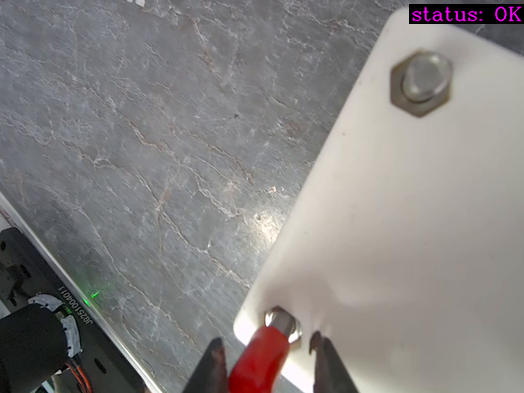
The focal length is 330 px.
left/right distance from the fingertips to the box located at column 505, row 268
Maybe 5.8 centimetres right.
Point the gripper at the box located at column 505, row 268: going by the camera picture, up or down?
Direction: up.
